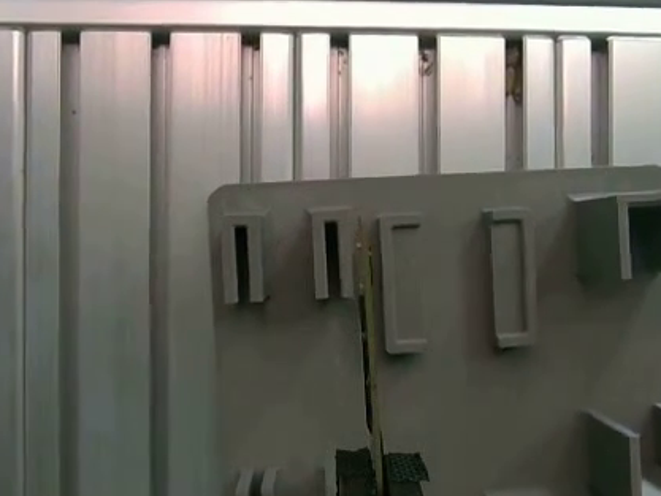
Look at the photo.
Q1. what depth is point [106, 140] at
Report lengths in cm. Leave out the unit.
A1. 27.7

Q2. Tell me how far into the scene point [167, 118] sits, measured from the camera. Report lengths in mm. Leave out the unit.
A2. 281

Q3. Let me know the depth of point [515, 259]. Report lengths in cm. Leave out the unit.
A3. 26.6

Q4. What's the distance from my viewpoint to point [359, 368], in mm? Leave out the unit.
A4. 274

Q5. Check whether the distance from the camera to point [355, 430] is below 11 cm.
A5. no

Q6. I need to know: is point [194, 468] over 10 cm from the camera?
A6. yes

